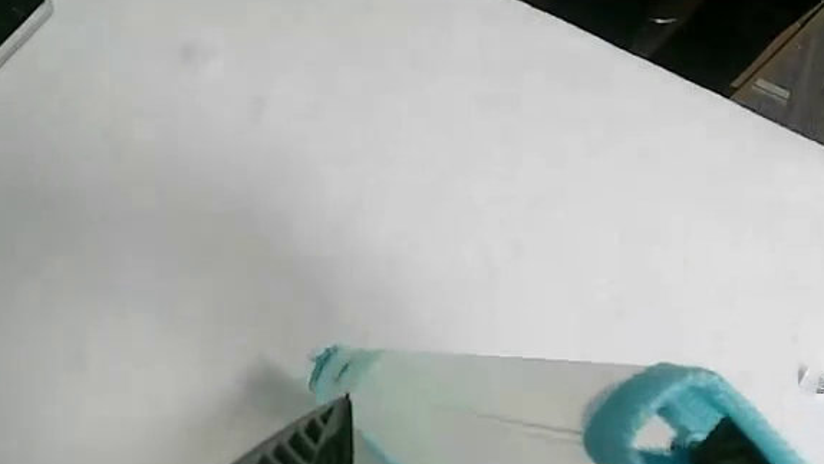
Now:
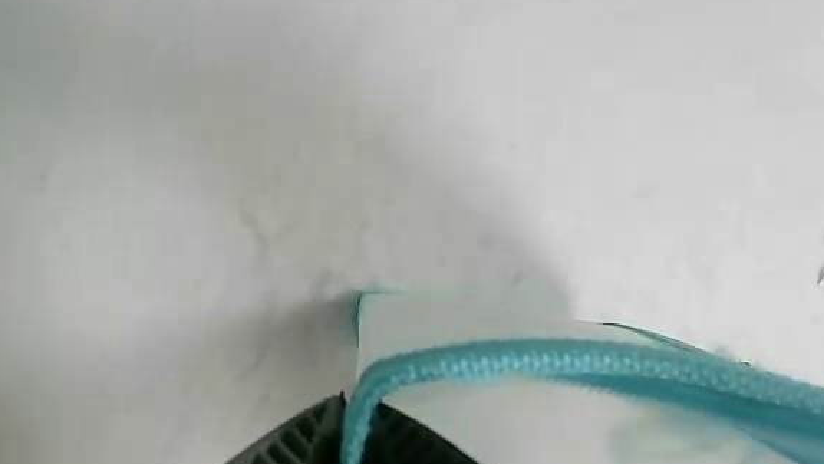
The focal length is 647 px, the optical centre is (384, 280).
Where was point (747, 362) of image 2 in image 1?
out of view
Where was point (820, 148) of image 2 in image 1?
[772, 261]
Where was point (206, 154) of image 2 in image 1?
[231, 317]
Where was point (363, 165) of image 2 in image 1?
[369, 314]
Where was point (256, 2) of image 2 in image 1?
[268, 189]
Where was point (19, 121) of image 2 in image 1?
[71, 305]
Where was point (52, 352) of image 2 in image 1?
out of view
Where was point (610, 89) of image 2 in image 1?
[576, 230]
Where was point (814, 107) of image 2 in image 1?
[759, 226]
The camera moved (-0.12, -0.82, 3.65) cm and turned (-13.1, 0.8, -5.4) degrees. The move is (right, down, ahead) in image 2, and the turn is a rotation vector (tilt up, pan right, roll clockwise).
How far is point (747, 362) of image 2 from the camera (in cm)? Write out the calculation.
Match in image 1: out of view, so can't triangulate
Depth by eye ≈ 33.2 cm
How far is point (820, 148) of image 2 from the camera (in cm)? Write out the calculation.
Match in image 1: (772, 261)
Lens distortion: small
Corrected for the turn = (772, 261) rotated by (13.1, -0.8, 5.4) degrees = (777, 148)
Parallax in x = 777 − 820 = -43 px
Pixels from centre = 777 − 384 = 393 px
Depth = (focal length × move right − pixels from centre × move ahead) ÷ parallax = (647 × (-0.12) − 393 × 3.65) ÷ (-43) = (-77.64 − 1434.45) ÷ (-43) = -1512.09 ÷ (-43) = 35.2 cm
